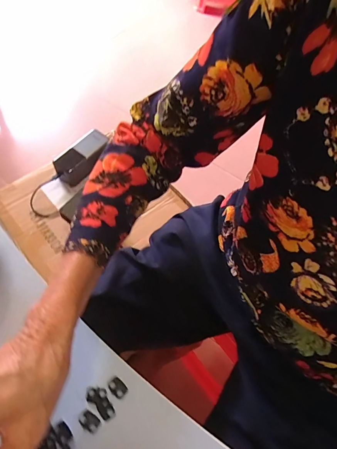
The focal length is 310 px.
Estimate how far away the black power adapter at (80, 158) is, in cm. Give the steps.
Edge pixels: (59, 177), (107, 136)
True size ≈ 14.0 cm
Size in the image = √((107 − 59)² + (177 − 136)²) = 63 px
Distance from the camera = focal length × true size / size in the image = 310 × 14.0 / 63 = 68.9 cm
